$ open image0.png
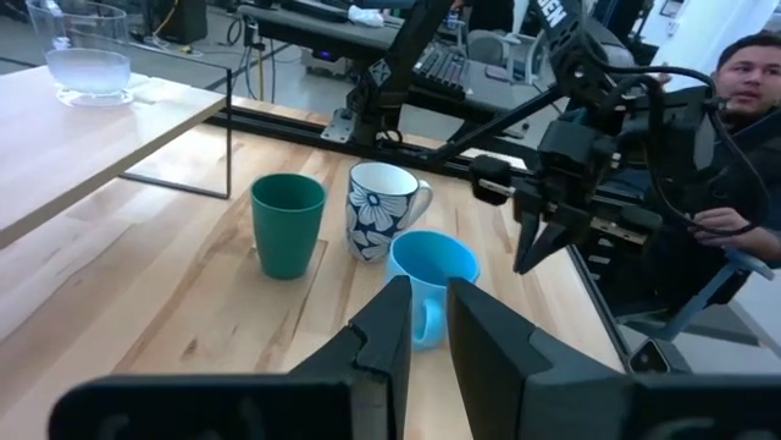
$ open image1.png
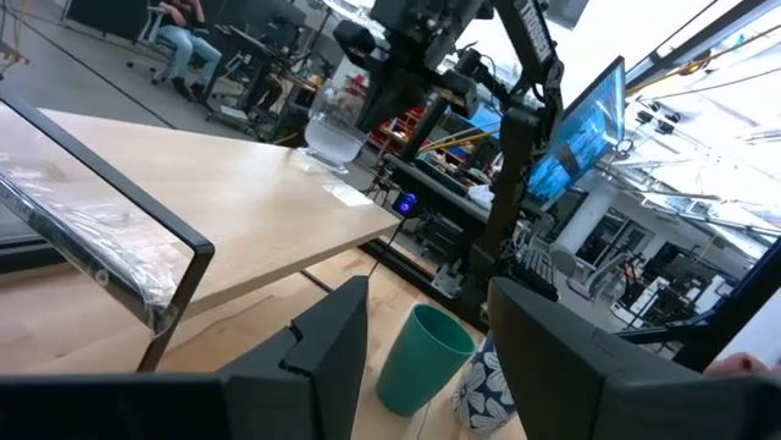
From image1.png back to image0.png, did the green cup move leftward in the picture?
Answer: yes
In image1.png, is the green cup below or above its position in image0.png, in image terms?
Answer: below
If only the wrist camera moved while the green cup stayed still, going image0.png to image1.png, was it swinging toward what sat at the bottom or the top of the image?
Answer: the top
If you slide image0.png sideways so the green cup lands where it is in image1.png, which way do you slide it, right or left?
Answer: right
